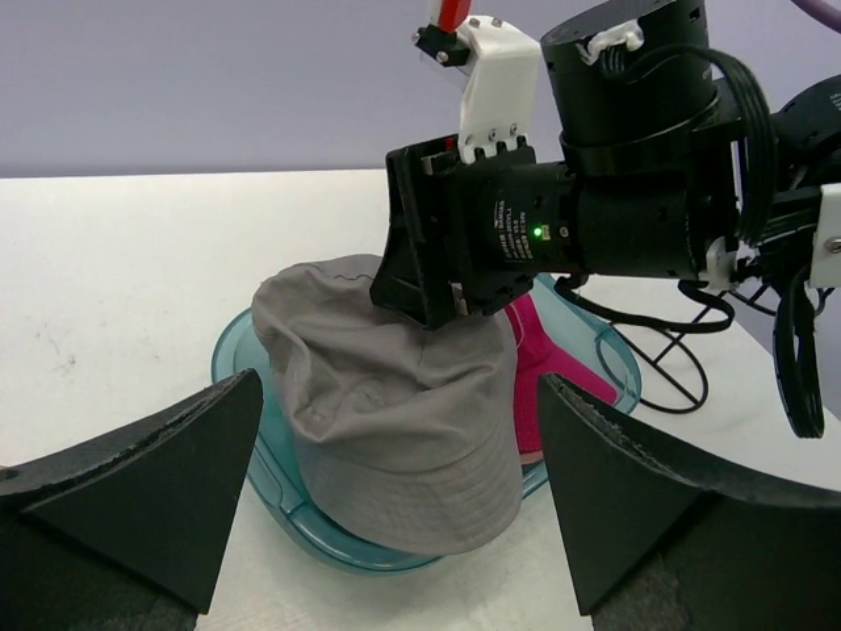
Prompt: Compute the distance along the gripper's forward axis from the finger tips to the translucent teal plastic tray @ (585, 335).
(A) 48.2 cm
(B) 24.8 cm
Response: (B)

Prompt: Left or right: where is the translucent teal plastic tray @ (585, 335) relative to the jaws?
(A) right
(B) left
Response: (A)

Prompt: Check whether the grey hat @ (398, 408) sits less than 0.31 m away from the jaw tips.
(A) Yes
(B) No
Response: (A)

